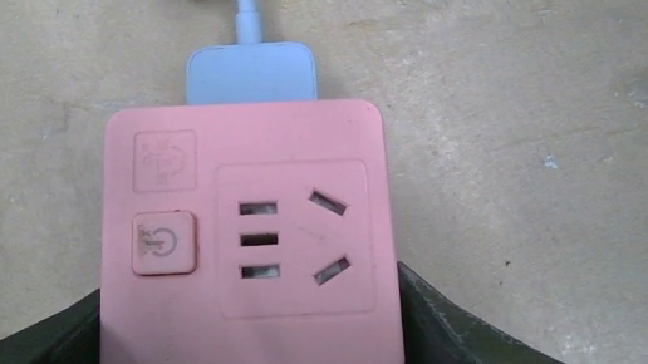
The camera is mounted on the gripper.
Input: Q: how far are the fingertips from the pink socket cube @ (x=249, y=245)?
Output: 0.043 metres.
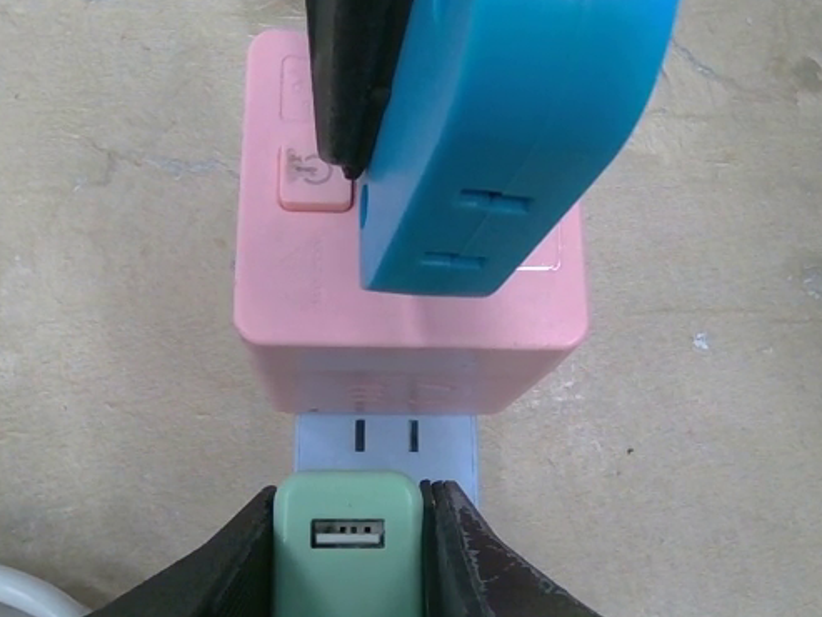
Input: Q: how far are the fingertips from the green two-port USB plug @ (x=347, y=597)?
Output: 0.033 metres.
